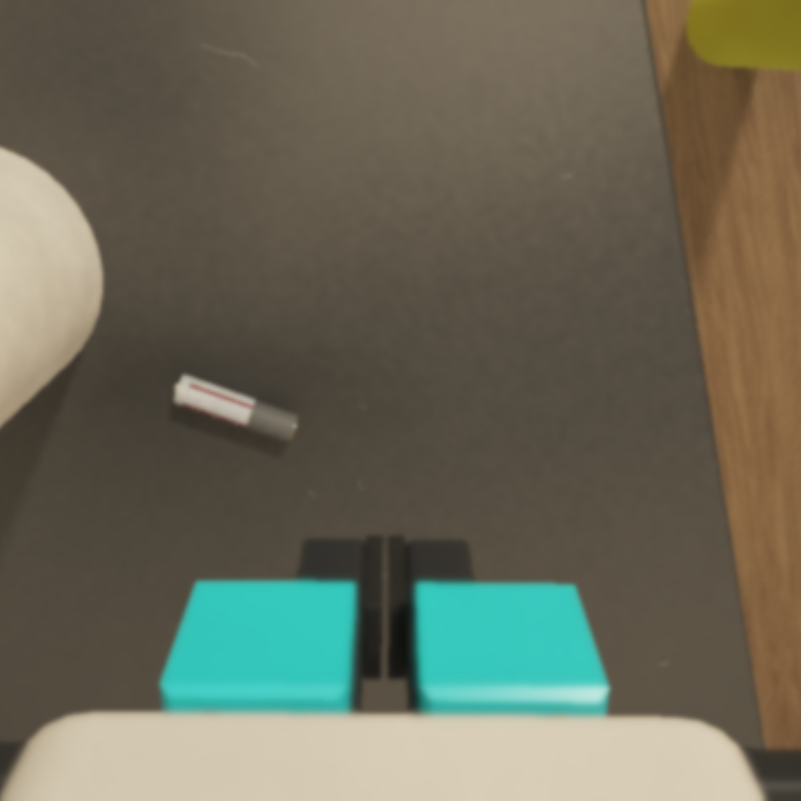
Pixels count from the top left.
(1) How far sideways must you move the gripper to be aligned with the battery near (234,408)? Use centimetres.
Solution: For the battery near (234,408): 5.5 centimetres left.
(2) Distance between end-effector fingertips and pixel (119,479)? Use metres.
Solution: Something like 0.250 metres.
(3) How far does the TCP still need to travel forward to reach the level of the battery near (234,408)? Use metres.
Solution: Roughly 0.202 metres ahead of the tips.
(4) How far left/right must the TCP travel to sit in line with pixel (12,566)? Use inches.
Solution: 5.8 inches left to line up with pixel (12,566).
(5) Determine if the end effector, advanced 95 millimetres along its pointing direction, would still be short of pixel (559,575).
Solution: yes
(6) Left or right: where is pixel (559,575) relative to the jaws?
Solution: Right.
